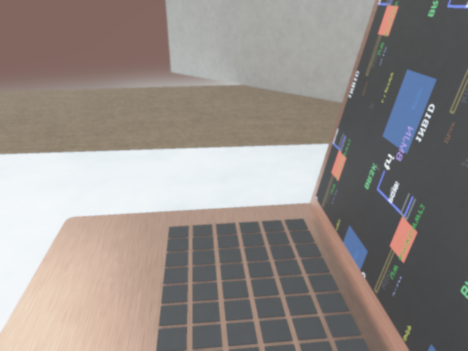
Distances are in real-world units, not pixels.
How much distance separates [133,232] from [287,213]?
0.425ft

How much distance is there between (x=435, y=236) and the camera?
0.662 ft

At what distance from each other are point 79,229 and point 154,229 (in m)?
0.062

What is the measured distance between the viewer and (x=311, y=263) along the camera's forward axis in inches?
11.34

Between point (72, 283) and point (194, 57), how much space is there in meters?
4.638

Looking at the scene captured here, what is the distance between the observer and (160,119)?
309.8 centimetres

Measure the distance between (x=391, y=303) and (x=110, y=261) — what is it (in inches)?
7.37

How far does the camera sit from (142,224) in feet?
1.132

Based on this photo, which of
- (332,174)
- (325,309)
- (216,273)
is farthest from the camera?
(332,174)

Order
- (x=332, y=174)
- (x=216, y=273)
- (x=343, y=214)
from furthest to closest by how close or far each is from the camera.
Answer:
(x=332, y=174), (x=343, y=214), (x=216, y=273)

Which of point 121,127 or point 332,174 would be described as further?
point 121,127

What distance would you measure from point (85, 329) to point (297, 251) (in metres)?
0.150

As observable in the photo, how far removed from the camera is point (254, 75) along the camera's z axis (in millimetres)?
4108

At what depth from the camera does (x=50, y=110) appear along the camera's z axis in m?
3.406

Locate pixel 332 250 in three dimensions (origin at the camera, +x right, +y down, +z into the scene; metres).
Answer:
(0.072, 0.055, 0.304)

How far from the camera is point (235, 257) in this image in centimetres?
29.7

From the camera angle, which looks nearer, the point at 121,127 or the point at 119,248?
the point at 119,248

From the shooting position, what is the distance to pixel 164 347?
22.1cm

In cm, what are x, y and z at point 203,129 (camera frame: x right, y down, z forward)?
(-20.7, -31.1, 283.8)

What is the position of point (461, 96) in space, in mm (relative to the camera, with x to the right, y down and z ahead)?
(110, -38, 200)

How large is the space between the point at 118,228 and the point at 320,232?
162mm

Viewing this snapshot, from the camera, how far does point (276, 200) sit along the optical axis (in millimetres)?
408
